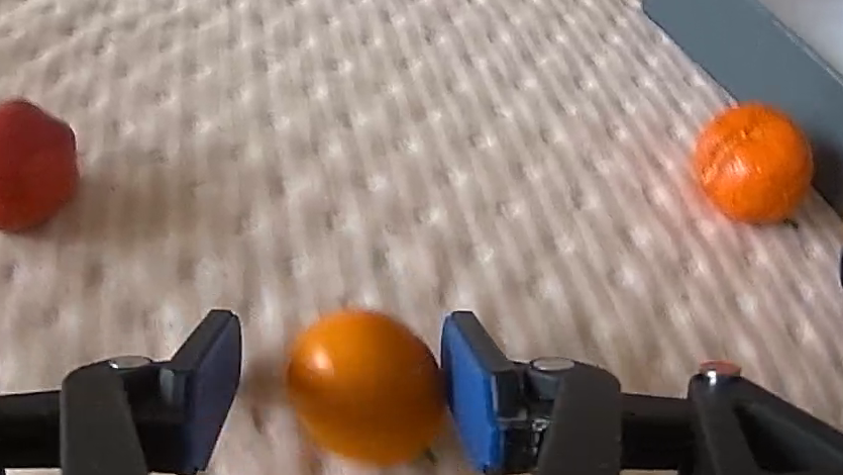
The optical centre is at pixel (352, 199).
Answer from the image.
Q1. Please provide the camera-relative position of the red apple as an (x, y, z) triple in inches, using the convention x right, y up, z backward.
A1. (-3.4, -0.1, -7.4)

